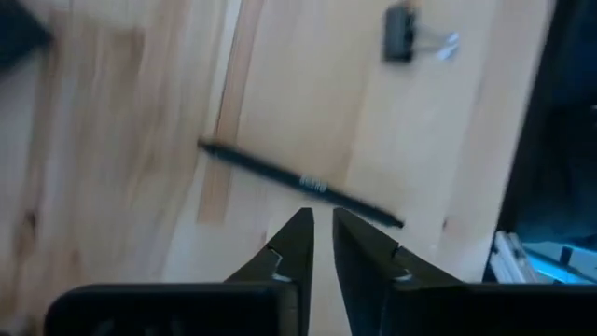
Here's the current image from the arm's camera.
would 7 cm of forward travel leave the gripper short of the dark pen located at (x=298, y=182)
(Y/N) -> Y
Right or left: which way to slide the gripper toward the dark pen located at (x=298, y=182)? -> The answer is left.
